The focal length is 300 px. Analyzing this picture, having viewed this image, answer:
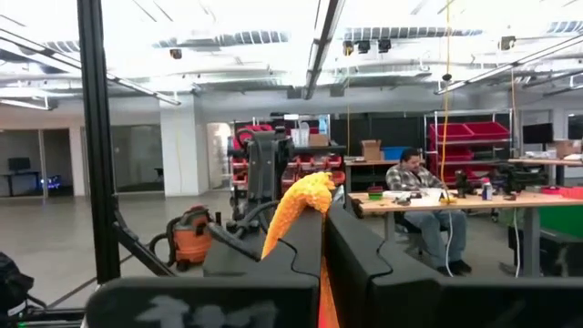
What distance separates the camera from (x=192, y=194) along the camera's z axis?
17.215 feet

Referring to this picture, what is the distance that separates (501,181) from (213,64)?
3913 mm

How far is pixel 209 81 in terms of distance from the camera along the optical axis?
15.547ft

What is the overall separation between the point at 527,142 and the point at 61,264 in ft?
19.00

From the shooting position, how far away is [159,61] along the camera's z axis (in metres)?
4.32

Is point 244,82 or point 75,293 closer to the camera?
point 75,293

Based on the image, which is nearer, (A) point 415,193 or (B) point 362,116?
(A) point 415,193

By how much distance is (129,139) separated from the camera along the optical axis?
5.21m

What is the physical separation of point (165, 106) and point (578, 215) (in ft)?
18.19

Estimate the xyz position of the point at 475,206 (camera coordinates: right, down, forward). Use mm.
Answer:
(1303, 292, 2066)

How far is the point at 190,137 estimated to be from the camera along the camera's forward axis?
5139 mm

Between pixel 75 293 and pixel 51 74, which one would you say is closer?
pixel 75 293

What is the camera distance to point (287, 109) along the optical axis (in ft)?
16.45

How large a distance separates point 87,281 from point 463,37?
5003 millimetres

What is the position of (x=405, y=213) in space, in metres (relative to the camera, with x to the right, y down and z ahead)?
(0.950, 0.405, 2.450)

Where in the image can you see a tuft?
(305, 196)

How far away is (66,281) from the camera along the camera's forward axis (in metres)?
2.70

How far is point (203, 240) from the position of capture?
10.087 ft
